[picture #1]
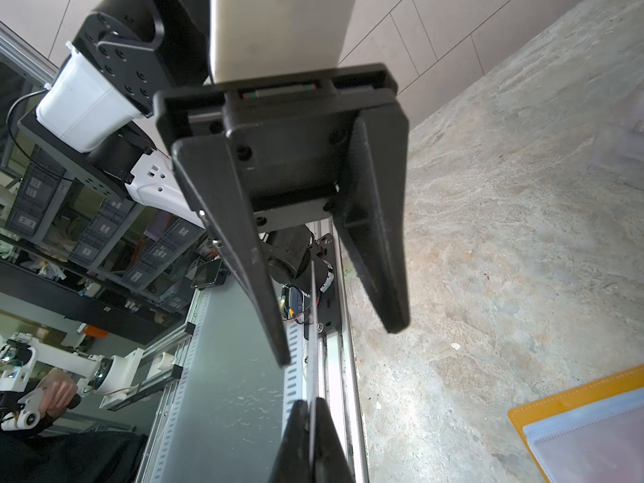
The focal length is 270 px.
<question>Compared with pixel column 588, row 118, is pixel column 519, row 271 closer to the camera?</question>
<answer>yes</answer>
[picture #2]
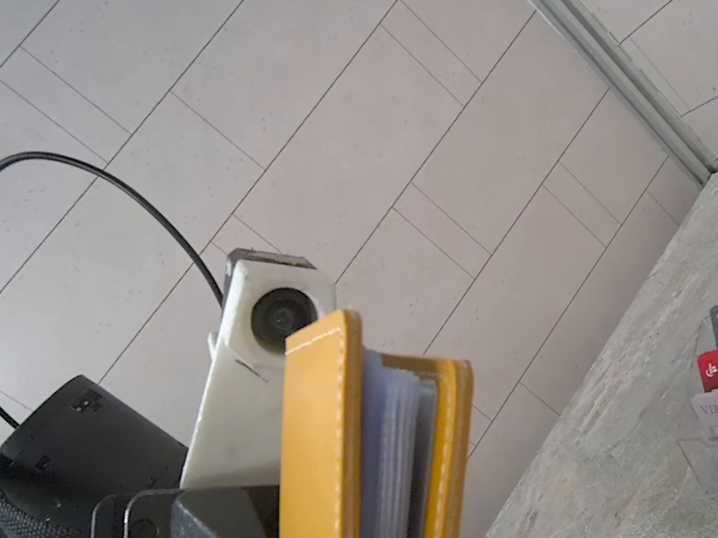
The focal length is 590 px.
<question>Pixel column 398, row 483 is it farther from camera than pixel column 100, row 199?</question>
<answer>no</answer>
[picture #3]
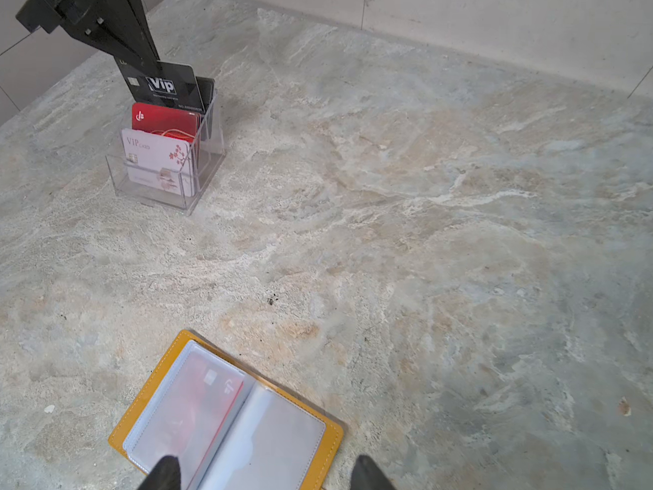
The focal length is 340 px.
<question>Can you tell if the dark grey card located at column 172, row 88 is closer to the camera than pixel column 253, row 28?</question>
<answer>yes</answer>
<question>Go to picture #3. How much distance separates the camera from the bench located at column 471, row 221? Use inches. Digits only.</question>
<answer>14.0</answer>
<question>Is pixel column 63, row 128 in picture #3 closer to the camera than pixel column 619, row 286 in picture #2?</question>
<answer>yes</answer>
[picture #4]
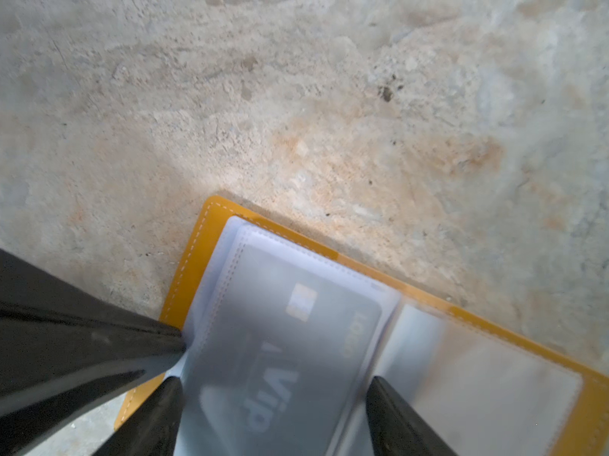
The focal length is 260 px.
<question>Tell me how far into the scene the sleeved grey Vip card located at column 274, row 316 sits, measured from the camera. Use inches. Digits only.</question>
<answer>3.7</answer>
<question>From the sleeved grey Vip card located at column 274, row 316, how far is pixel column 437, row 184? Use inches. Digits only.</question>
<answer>3.2</answer>
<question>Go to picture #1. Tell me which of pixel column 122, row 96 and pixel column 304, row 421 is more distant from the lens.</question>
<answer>pixel column 122, row 96</answer>
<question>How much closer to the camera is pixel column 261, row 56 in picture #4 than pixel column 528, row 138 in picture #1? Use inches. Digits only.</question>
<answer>10.8</answer>
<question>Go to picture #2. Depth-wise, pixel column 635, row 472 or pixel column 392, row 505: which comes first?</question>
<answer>pixel column 392, row 505</answer>
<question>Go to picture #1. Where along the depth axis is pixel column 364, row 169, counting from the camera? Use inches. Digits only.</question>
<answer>4.3</answer>
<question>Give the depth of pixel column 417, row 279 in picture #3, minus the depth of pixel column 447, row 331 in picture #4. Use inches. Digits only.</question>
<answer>8.7</answer>
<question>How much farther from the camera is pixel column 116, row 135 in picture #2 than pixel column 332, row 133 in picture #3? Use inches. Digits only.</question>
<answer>11.9</answer>
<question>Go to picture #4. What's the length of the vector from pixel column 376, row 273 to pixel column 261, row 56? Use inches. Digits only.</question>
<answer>4.0</answer>
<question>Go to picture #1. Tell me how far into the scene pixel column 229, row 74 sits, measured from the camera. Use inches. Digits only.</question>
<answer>4.3</answer>
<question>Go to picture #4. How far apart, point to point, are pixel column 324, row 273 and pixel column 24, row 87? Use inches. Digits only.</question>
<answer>6.6</answer>
